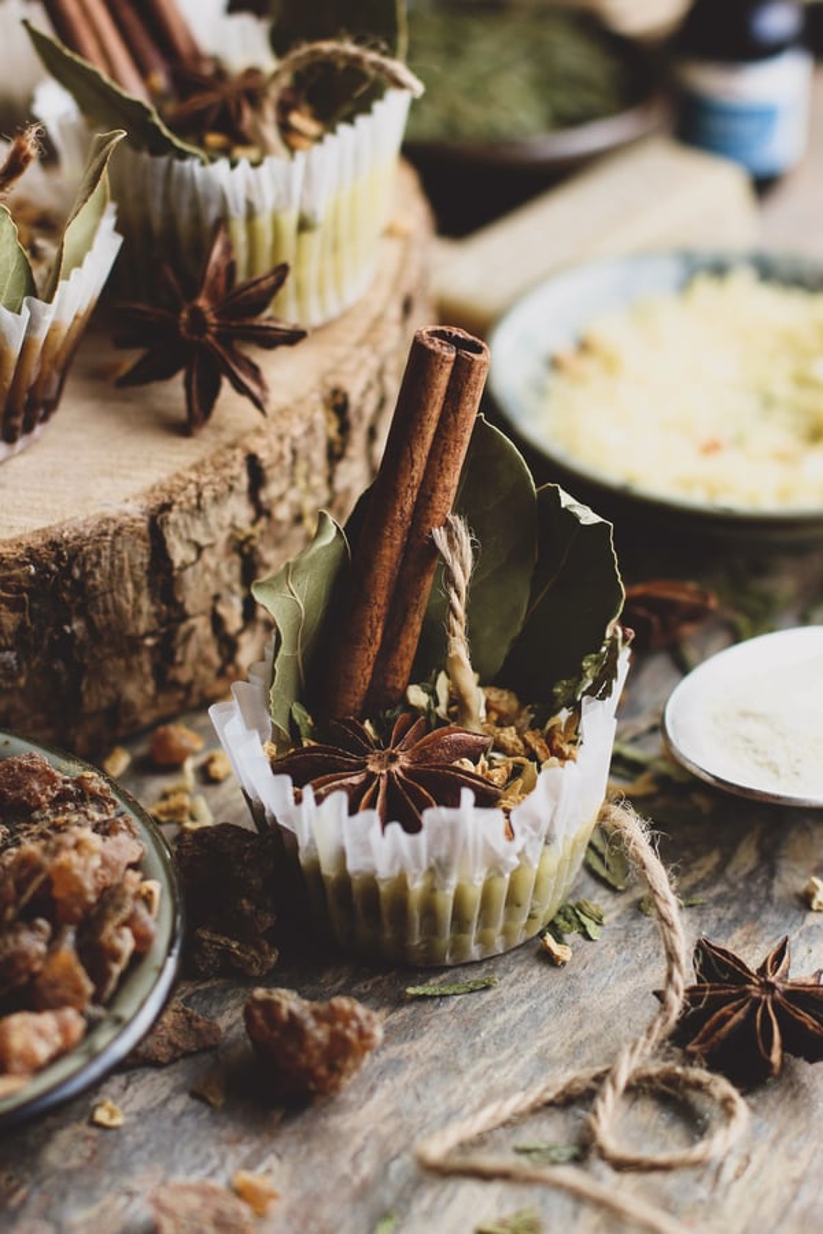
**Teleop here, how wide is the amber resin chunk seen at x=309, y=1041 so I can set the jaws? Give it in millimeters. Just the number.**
20

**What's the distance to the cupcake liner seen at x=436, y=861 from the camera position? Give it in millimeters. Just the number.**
342

